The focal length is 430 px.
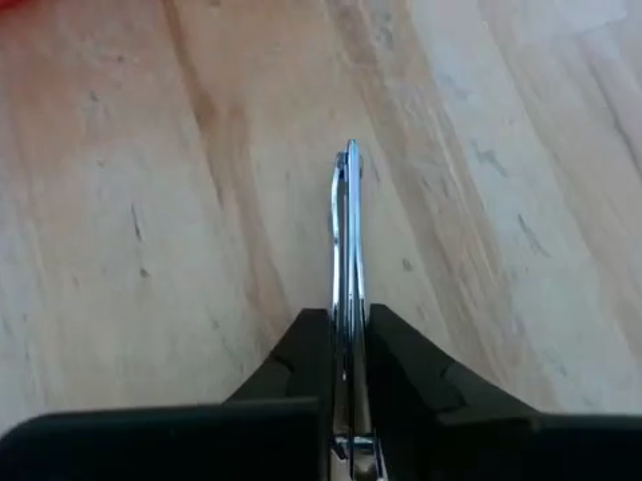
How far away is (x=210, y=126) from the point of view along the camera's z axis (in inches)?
3.82

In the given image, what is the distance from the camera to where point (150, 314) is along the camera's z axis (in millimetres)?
91

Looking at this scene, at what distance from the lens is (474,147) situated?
10.4cm

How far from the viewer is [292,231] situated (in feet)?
0.317

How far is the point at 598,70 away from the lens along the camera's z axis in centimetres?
11.0

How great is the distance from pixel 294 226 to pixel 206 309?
0.086 ft

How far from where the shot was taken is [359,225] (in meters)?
0.098

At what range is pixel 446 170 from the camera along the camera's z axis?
102mm

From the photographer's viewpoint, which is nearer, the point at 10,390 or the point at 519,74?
the point at 10,390

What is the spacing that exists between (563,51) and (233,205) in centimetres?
9.0

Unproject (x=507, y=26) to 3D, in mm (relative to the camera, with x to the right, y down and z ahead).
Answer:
(46, -53, 108)

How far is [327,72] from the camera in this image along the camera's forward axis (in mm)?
102

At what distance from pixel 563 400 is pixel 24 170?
0.428 ft

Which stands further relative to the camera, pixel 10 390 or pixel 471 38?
pixel 471 38

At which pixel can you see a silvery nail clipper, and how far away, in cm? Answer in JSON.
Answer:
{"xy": [347, 229], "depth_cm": 9.8}

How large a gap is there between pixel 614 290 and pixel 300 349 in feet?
0.256

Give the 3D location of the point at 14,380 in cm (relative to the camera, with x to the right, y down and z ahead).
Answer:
(-6.3, 2.9, 8.6)
